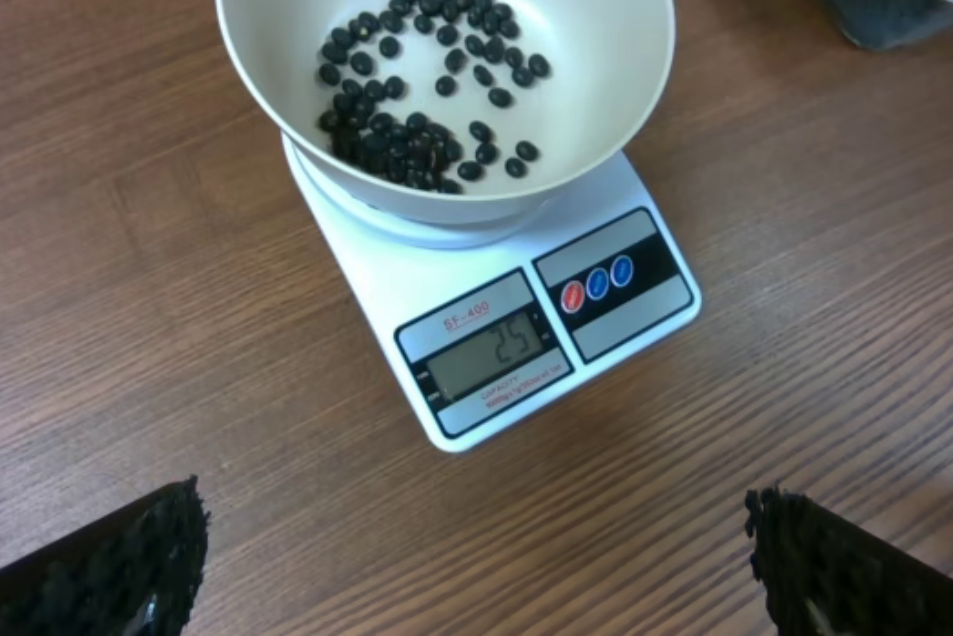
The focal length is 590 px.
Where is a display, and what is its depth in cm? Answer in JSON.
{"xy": [505, 343], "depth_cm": 27.3}
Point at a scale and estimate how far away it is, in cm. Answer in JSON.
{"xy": [514, 305], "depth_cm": 27.6}
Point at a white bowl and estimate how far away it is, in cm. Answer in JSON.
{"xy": [594, 22], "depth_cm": 26.7}
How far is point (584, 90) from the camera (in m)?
0.27
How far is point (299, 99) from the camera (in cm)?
25.4
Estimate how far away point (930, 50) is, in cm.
38.0
